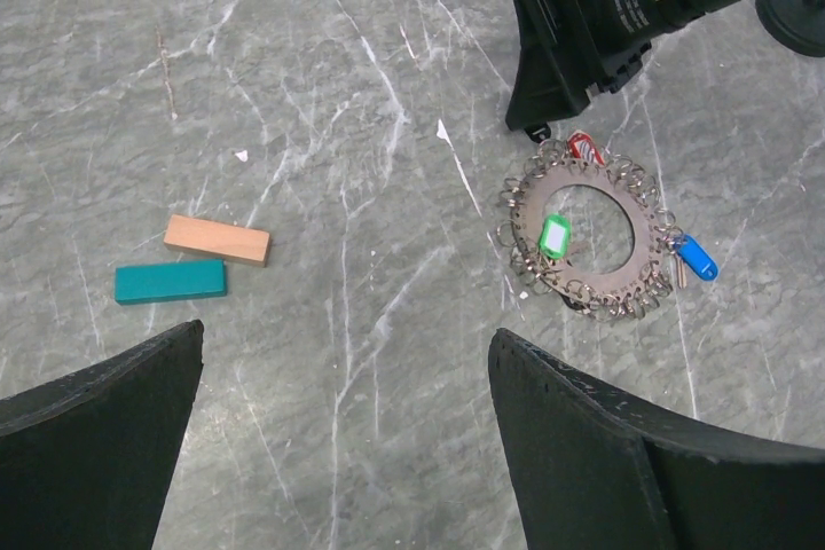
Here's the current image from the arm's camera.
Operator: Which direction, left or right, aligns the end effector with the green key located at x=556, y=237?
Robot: Right.
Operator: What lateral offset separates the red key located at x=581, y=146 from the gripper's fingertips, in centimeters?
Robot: 20.4 cm right.
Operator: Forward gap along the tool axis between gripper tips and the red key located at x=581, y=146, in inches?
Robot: 11.9 in.
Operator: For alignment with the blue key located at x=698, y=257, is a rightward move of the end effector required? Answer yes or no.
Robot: Yes.
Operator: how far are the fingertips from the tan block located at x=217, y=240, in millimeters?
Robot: 248 mm.
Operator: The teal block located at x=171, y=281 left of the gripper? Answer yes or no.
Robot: Yes.
